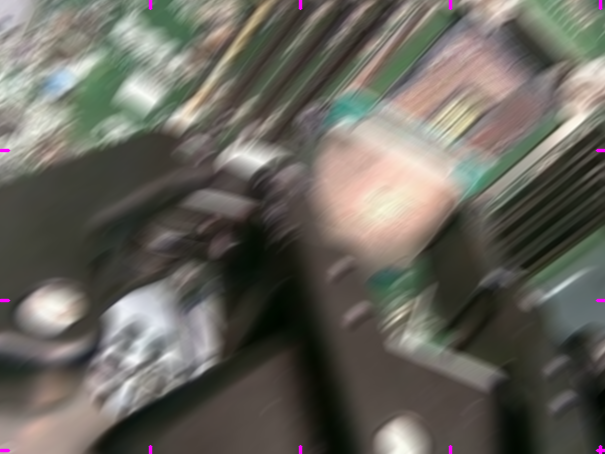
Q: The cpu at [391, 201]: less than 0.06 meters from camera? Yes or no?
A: no
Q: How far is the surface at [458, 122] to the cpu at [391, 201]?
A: The actual distance between the surface at [458, 122] and the cpu at [391, 201] is close to 0.069 meters.
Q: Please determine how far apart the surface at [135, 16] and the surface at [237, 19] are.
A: Between the surface at [135, 16] and the surface at [237, 19], the distance is 0.034 meters.
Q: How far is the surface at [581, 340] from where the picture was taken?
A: The camera depth at the surface at [581, 340] is 0.109 meters.
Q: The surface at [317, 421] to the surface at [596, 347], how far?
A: Going straight from the surface at [317, 421] to the surface at [596, 347] covers 0.071 meters.
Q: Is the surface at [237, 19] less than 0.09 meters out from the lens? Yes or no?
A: no
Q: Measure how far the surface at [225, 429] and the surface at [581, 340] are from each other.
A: In the real scene, the surface at [225, 429] and the surface at [581, 340] are separated by 0.082 meters, point to point.
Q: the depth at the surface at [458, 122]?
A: In this image, the depth of the surface at [458, 122] is roughly 0.192 meters.
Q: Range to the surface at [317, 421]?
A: The range from the camera to the surface at [317, 421] is 0.069 meters.
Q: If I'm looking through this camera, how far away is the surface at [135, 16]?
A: The z-distance from the camera to the surface at [135, 16] is 0.182 meters.
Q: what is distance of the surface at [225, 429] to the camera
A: The distance from the camera to the surface at [225, 429] comes out to 0.064 meters.
